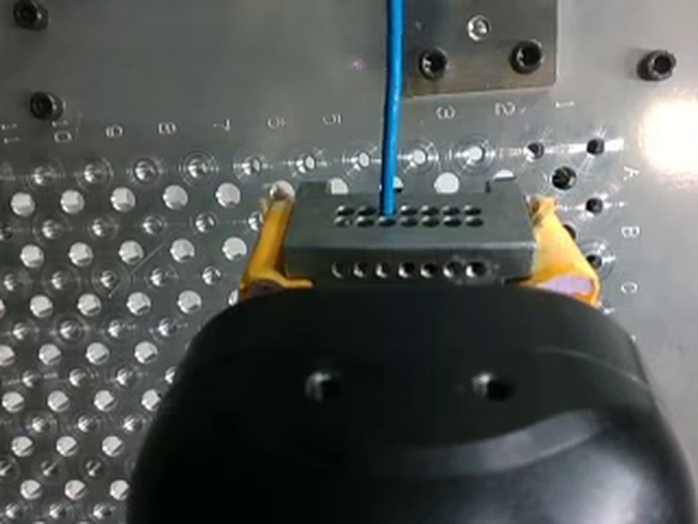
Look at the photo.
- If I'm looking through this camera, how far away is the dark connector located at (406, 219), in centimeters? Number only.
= 11.9
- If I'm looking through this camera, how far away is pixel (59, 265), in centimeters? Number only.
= 26.0
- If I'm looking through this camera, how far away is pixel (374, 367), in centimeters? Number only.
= 7.5
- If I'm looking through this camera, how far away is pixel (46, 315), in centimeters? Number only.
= 26.5
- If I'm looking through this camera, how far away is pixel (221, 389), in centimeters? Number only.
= 7.5
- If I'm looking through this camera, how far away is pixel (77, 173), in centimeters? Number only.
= 25.0
